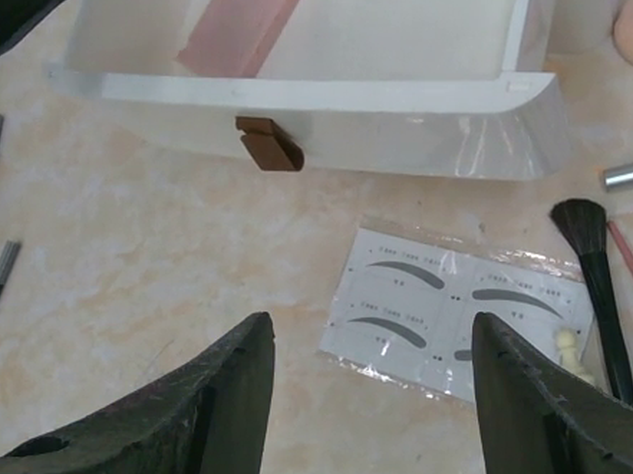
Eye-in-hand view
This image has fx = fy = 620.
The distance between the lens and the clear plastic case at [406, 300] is 37.6 cm.
